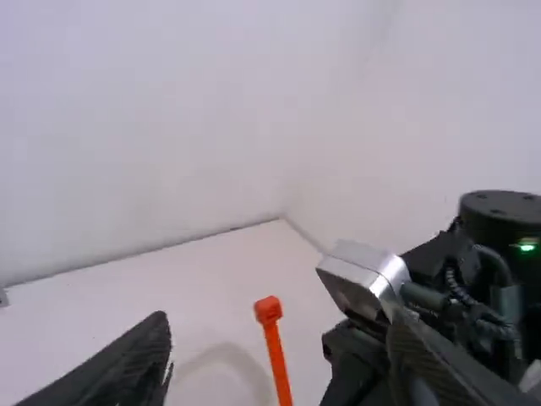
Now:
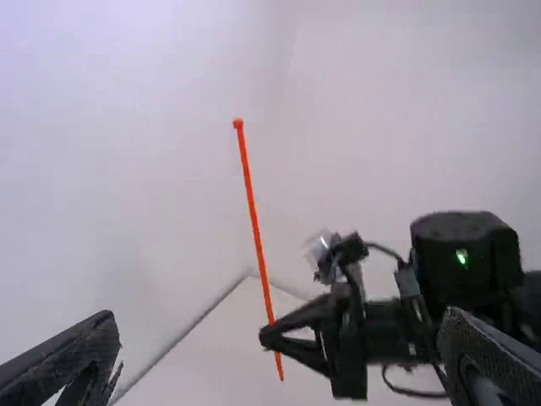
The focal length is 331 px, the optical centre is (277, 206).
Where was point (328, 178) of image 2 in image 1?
[398, 141]
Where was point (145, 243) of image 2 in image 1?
[209, 112]
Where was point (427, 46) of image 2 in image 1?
out of view
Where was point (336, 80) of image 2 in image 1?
[444, 39]
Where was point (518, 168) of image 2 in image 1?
out of view
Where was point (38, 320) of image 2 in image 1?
[97, 121]
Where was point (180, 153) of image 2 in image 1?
[271, 38]
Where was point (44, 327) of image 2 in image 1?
[99, 133]
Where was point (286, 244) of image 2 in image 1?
[331, 198]
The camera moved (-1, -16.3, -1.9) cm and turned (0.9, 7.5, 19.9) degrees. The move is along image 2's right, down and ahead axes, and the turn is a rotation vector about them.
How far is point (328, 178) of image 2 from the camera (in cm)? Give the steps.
Same point in image 1: (398, 141)
Lens distortion: small
Corrected for the turn = (398, 141) rotated by (-0.9, -7.5, -19.9) degrees = (324, 120)
Shift in y = 120 - 178 = -58 px
Pixels from centre = 120 - 206 = -86 px
Depth = (focal length * move down - pixels from centre * move ahead) / shift = (331 * (-16.3) - (-86) * (-1.9)) / (-58) = (-5395.3 - 163.4) / (-58) = -5558.7 / (-58) = 95.8 cm
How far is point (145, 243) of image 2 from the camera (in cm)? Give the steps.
Same point in image 1: (209, 112)
Lens distortion: small
Corrected for the turn = (209, 112) rotated by (-0.9, -7.5, -19.9) degrees = (135, 151)
Shift in y = 151 - 243 = -92 px
Pixels from centre = 151 - 206 = -55 px
Depth = (focal length * move down - pixels from centre * move ahead) / shift = (331 * (-16.3) - (-55) * (-1.9)) / (-92) = (-5395.3 - 104.5) / (-92) = -5499.8 / (-92) = 59.8 cm
